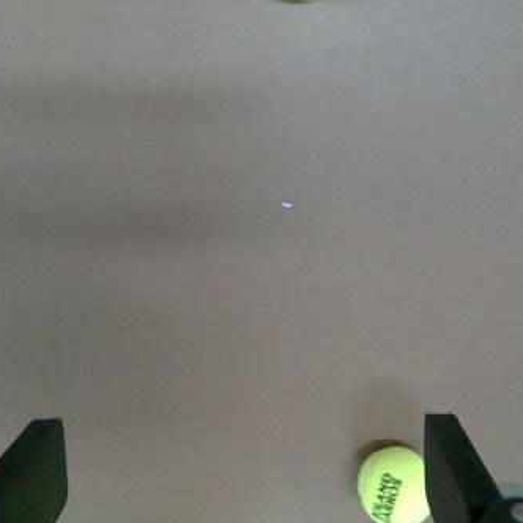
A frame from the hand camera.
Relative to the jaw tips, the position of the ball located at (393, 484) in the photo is lower.
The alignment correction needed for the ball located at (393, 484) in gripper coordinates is 11 cm right and 22 cm down.
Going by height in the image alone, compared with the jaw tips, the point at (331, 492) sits lower.
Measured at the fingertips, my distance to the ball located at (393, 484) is 42 cm.
